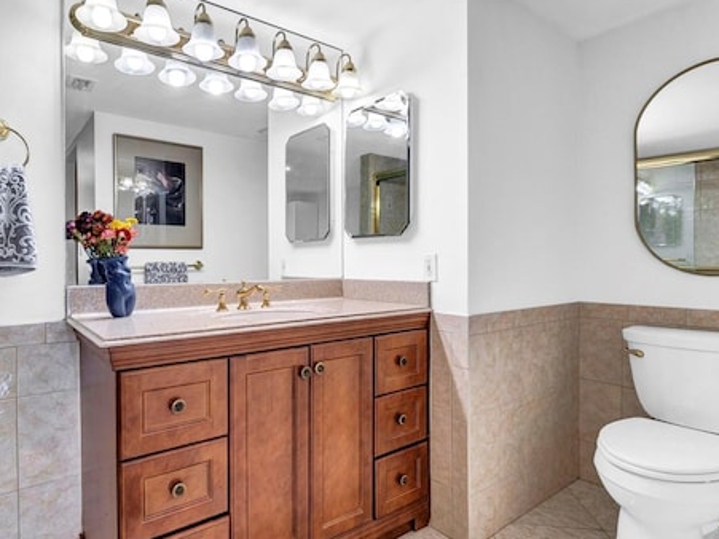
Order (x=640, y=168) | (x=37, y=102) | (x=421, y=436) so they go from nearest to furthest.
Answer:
(x=37, y=102) → (x=421, y=436) → (x=640, y=168)

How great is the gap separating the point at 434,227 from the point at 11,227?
1523 millimetres

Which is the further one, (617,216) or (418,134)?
(617,216)

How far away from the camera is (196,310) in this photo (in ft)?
5.94

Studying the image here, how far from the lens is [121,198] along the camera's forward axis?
167 centimetres

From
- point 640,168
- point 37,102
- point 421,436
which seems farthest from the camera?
point 640,168

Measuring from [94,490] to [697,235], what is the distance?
8.28 feet

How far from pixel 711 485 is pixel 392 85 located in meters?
1.84

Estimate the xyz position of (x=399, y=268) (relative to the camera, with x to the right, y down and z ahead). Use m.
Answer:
(0.17, 0.00, 2.07)

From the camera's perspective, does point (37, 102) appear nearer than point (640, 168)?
Yes

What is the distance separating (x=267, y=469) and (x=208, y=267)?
0.90 m

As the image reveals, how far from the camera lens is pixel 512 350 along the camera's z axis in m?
2.03

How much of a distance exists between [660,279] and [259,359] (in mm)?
1863

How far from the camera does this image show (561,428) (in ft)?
7.66

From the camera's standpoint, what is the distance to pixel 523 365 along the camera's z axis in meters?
2.09

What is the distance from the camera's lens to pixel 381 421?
1.74 metres

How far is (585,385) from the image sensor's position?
7.95 ft

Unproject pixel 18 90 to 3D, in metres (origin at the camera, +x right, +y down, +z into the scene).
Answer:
(-1.14, -0.60, 1.37)

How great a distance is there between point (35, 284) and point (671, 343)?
2383 mm

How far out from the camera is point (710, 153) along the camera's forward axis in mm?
2094

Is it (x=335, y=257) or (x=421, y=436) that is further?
(x=335, y=257)

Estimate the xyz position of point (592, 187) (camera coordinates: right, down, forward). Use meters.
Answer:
(1.14, -0.41, 2.42)

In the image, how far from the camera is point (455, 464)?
1.86m
